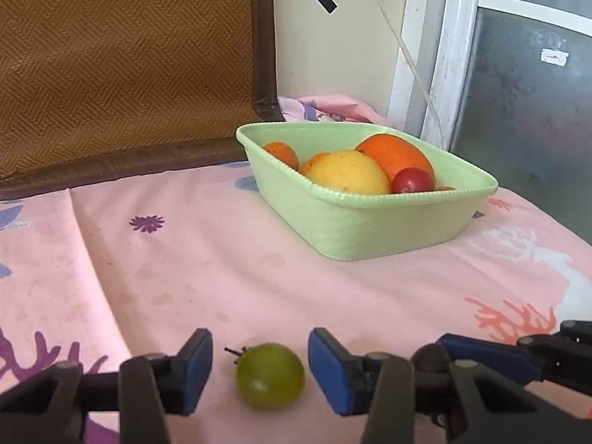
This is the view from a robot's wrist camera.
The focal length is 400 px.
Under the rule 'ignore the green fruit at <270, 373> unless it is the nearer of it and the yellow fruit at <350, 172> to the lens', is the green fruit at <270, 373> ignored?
no
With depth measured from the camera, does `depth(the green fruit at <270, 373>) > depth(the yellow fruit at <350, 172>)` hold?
no
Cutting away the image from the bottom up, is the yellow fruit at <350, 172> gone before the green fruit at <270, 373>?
no
